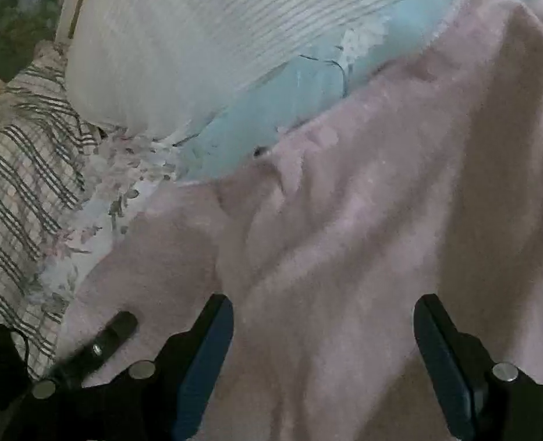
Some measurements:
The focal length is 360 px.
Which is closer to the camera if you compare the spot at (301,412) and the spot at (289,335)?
the spot at (301,412)
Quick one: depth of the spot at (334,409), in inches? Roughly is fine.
8in
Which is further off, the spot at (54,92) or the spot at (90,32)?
the spot at (54,92)
